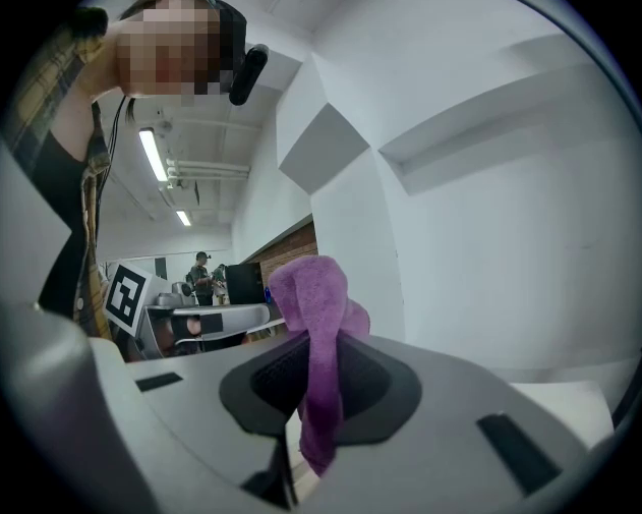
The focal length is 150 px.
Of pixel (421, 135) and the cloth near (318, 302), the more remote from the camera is pixel (421, 135).
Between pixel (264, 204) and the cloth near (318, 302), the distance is 180.1 cm.
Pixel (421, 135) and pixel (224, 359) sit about 64.8 cm from each other.
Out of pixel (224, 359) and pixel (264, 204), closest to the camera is pixel (224, 359).
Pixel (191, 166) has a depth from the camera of 166.4 cm.
